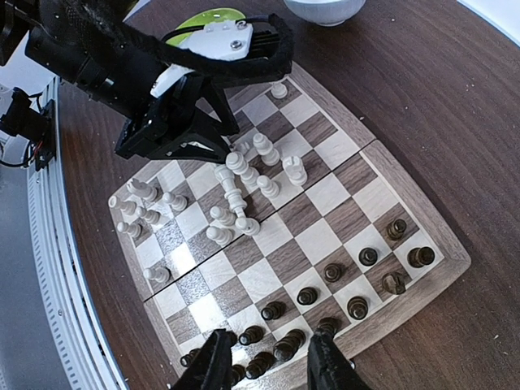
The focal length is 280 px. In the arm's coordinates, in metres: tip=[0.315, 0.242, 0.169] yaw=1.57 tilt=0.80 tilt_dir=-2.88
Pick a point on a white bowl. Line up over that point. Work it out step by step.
White bowl: at (323, 12)
Spot straight below the gripper: (310, 311)
Gap right in the image ≈ 0.049 m
Gap up in the image ≈ 0.316 m
Image right, in the arm's axes = (cos(yaw), sin(yaw)) = (cos(1.57), sin(1.57)) = (0.001, 1.000)
Image up, in the arm's axes = (-sin(yaw), cos(yaw)) = (-1.000, 0.001)
Move = gap right × image right + gap up × image up = 0.049 × (0.001, 1.000) + 0.316 × (-1.000, 0.001) = (-0.316, 0.049) m
Target = tip + move = (0.315, 0.242) + (-0.316, 0.049) = (-0.001, 0.291) m
Distance to move = √((-0.316)² + 0.049²) = 0.320 m
Lined up before the move (within 0.02 m)? 0.320 ≥ 0.02, so no
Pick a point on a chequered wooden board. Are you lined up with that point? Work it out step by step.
Chequered wooden board: at (320, 223)
Spot straight below the gripper: (310, 311)
Gap right in the image ≈ 0.012 m
Gap up in the image ≈ 0.075 m
Image right, in the arm's axes = (cos(yaw), sin(yaw)) = (cos(1.57), sin(1.57)) = (0.001, 1.000)
Image up, in the arm's axes = (-sin(yaw), cos(yaw)) = (-1.000, 0.001)
Move = gap right × image right + gap up × image up = 0.012 × (0.001, 1.000) + 0.075 × (-1.000, 0.001) = (-0.075, 0.012) m
Target = tip + move = (0.315, 0.242) + (-0.075, 0.012) = (0.240, 0.254) m
Distance to move = √((-0.075)² + 0.012²) = 0.076 m
Lined up (within 0.02 m)? 0.076 ≥ 0.02, so no
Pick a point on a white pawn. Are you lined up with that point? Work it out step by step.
White pawn: at (223, 236)
Spot straight below the gripper: (310, 311)
Gap right in the image ≈ -0.073 m
Gap up in the image ≈ 0.068 m
Image right, in the arm's axes = (cos(yaw), sin(yaw)) = (cos(1.57), sin(1.57)) = (0.001, 1.000)
Image up, in the arm's axes = (-sin(yaw), cos(yaw)) = (-1.000, 0.001)
Move = gap right × image right + gap up × image up = -0.073 × (0.001, 1.000) + 0.068 × (-1.000, 0.001) = (-0.068, -0.073) m
Target = tip + move = (0.315, 0.242) + (-0.068, -0.073) = (0.247, 0.169) m
Distance to move = √((-0.068)² + (-0.073)²) = 0.100 m
Lined up (within 0.02 m)? 0.100 ≥ 0.02, so no
